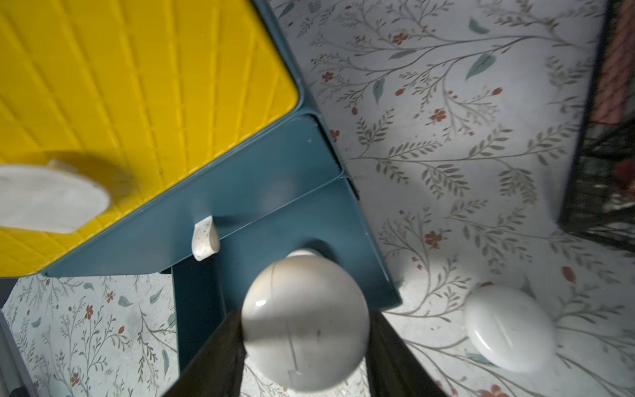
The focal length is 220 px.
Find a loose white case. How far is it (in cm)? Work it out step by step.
Location: (508, 326)
Edge pixels: (486, 359), (532, 298)
Apparent size = √((532 − 486)² + (359 − 298)²) = 76 px
Physical size ≈ 4.8 cm
Distance = focal length × physical size / apparent size = 220 × 4.8 / 76 = 13.9 cm
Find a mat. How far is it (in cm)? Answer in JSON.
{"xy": [447, 154], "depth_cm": 20.7}
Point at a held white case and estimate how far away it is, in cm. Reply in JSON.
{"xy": [305, 330], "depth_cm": 7.6}
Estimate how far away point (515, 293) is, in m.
0.152
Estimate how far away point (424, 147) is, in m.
0.216
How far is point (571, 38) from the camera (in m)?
0.190
